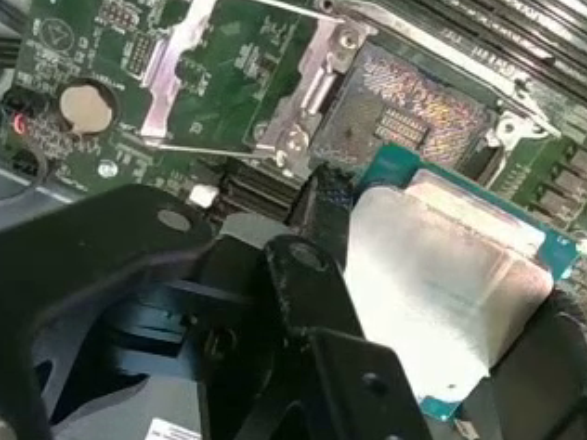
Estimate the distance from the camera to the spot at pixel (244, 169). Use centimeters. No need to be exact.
I'd say 31 cm.

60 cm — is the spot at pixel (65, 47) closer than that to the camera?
Yep

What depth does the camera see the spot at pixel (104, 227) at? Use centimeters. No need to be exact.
10 cm.

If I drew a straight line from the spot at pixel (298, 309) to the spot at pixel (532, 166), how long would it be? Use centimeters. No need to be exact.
I'd say 22 cm.

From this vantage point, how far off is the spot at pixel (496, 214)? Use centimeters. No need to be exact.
Around 13 cm.

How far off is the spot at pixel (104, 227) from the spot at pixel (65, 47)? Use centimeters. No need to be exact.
Estimated: 22 cm.

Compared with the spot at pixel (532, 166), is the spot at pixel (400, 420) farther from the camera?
Nope

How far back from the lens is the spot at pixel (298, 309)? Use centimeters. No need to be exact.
I'd say 10 cm.

